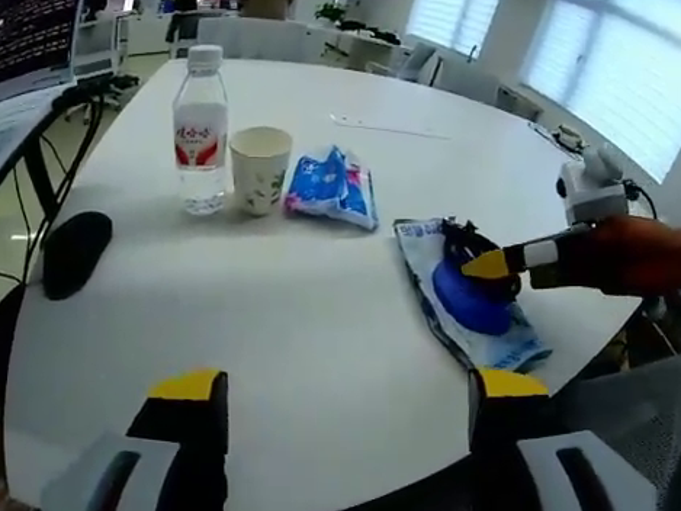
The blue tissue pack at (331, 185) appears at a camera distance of 377 mm.
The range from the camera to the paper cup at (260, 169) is 280 mm.
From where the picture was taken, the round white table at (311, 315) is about 256 mm away.
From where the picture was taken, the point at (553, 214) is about 543 mm away.
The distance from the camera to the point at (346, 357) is 234 mm.
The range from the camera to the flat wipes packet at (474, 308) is 283 mm.
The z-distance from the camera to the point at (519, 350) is 251 mm.
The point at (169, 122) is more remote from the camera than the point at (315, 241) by 125 mm.
